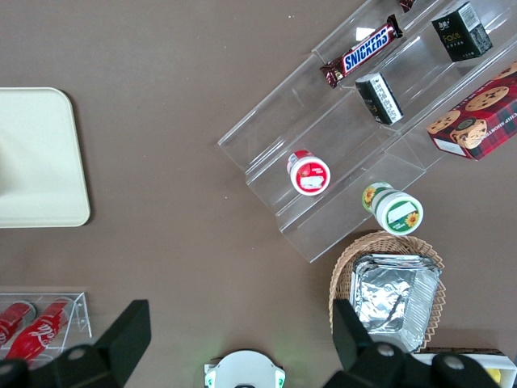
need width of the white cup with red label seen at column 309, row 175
47 millimetres
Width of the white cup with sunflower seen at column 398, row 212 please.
48 millimetres
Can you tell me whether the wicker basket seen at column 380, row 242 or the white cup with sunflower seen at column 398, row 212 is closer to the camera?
The white cup with sunflower
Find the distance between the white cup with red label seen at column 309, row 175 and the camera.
396 millimetres
